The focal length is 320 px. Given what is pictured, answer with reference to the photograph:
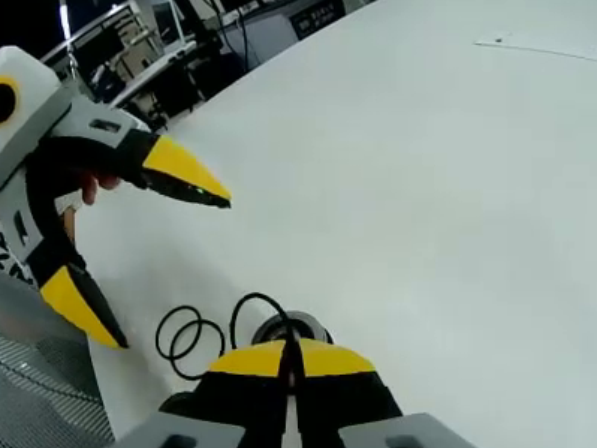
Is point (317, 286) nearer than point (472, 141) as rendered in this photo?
Yes

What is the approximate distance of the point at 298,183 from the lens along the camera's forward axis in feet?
0.888

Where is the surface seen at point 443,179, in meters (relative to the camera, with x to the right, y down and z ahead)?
(0.103, -0.030, 0.207)

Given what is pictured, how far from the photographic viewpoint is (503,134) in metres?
0.209

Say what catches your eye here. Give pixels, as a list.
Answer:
- thin black rubber ring (264, 297)

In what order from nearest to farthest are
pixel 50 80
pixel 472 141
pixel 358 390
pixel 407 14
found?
pixel 358 390
pixel 50 80
pixel 472 141
pixel 407 14

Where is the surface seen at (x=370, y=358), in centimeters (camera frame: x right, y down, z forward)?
(3.6, 6.8, 14.7)

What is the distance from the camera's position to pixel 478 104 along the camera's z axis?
24.6 cm

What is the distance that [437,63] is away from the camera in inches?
12.99

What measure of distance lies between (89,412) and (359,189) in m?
0.304

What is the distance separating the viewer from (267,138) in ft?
1.168

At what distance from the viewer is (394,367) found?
13.8cm

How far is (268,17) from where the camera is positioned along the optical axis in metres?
1.760

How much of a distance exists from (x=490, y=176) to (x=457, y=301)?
0.318 feet

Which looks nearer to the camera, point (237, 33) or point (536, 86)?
point (536, 86)

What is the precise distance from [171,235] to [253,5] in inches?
107.30

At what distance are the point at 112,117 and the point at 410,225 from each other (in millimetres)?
191

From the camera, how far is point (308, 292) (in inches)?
7.48
